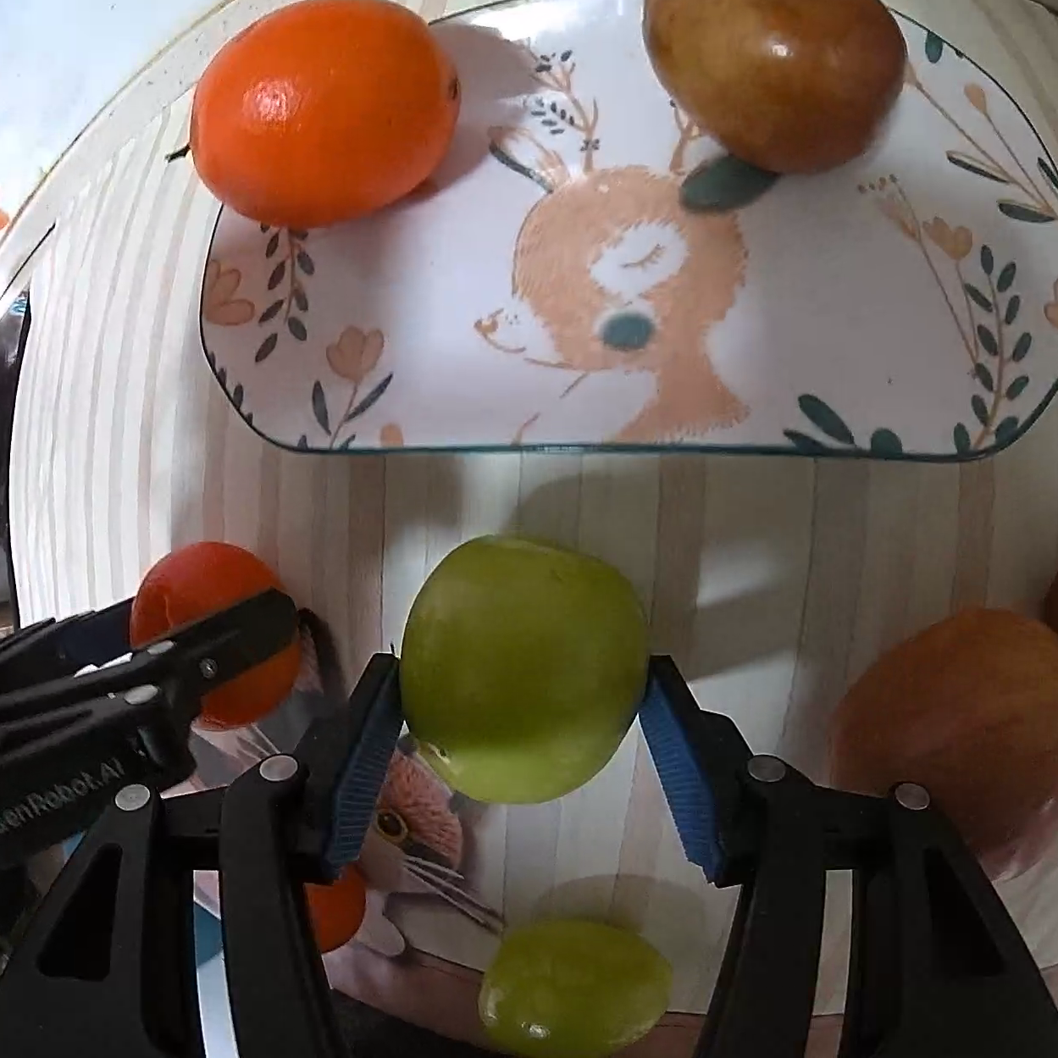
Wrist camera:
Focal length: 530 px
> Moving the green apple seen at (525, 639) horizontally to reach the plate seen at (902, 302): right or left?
right
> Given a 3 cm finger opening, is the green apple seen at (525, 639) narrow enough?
nope
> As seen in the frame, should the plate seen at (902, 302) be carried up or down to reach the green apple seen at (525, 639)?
down
